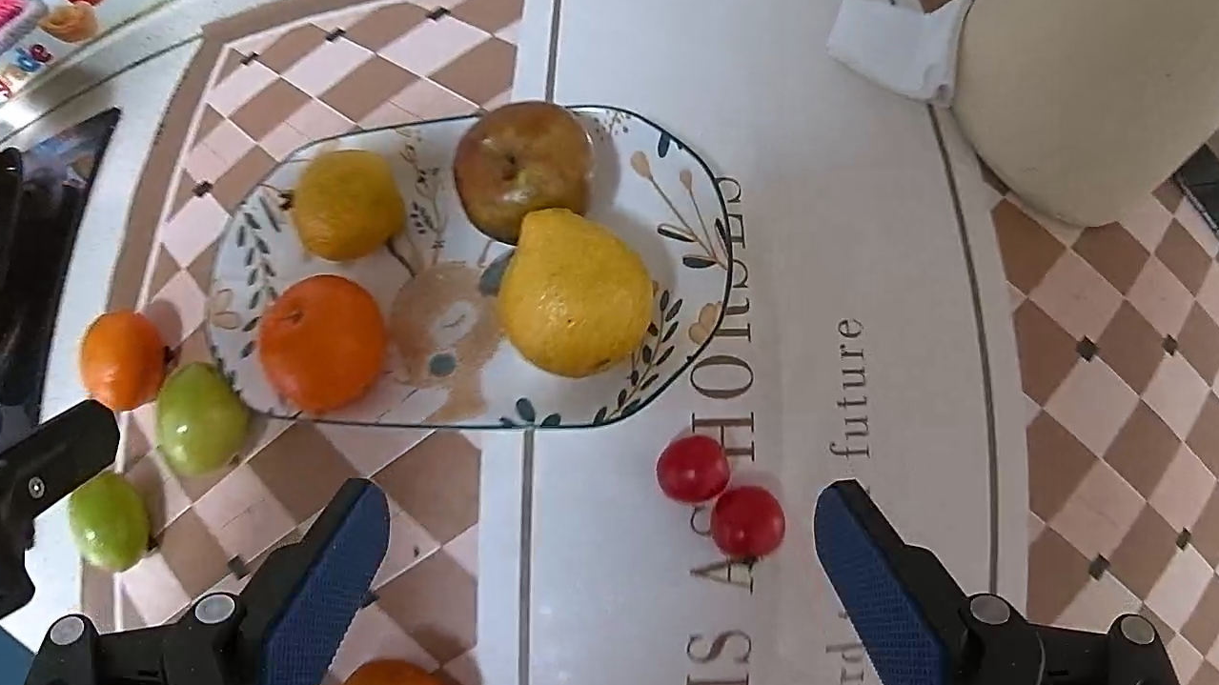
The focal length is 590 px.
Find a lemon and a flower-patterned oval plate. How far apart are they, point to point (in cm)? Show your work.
Lemon: pixel (574, 299), depth ~ 21.4 cm
Flower-patterned oval plate: pixel (452, 363), depth ~ 27.1 cm
Offset in the image plane ~ 6.6 cm
Depth offset = 27.1 - 21.4 = 5.7 cm
Straight-line distance = sqrt(offset in the image plane**2 + depth offset**2) = sqrt(6.6**2 + 5.7**2) = 8.7 cm
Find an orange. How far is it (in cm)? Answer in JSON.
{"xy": [325, 329], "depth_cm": 23.3}
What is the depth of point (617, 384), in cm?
25.1
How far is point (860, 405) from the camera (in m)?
0.25
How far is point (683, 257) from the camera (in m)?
0.27
